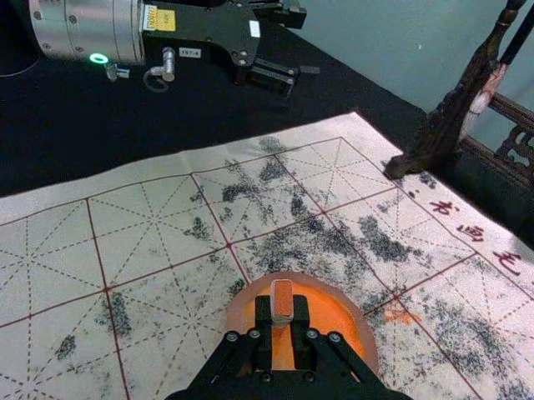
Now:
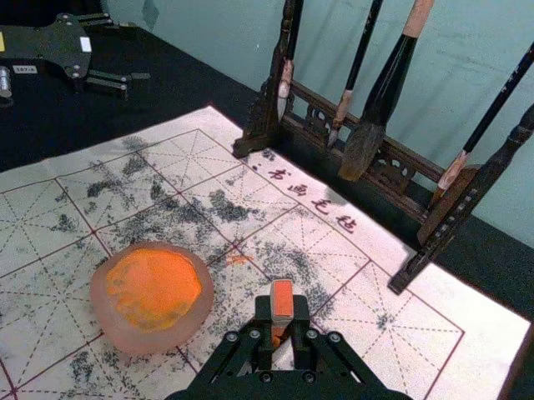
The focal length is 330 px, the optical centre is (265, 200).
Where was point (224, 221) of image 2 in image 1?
[380, 259]
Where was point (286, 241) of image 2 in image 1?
[464, 303]
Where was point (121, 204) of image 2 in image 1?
[258, 216]
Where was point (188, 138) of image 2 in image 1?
[330, 147]
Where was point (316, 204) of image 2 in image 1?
[500, 257]
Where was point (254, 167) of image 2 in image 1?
[411, 194]
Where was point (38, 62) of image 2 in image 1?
[205, 46]
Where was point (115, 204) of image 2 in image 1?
[252, 214]
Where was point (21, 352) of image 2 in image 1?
[147, 384]
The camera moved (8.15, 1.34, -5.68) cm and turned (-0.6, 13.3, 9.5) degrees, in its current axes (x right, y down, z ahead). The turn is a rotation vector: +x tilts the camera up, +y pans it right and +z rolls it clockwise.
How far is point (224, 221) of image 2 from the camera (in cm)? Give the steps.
Same point in image 1: (380, 259)
Lens distortion: small
Without the rotation = (380, 259) rotated by (0.6, -13.3, -9.5) degrees = (307, 240)
Parallax in x = 307 − 224 = 83 px
Pixels from centre = 307 − 265 = 42 px
Depth = (focal length × move right − pixels from centre × move ahead) / parallax = (330 × 8.15 − 42 × (-5.68)) / 83 = (2689.5 − (-238.56)) / 83 = 2928.06 / 83 = 35.3 cm
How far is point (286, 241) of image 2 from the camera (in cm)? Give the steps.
Same point in image 1: (464, 303)
Lens distortion: small
Without the rotation = (464, 303) rotated by (0.6, -13.3, -9.5) degrees = (383, 264)
Parallax in x = 383 − 286 = 97 px
Pixels from centre = 383 − 265 = 118 px
Depth = (focal length × move right − pixels from centre × move ahead) / parallax = (330 × 8.15 − 118 × (-5.68)) / 97 = (2689.5 − (-670.24)) / 97 = 3359.74 / 97 = 34.6 cm
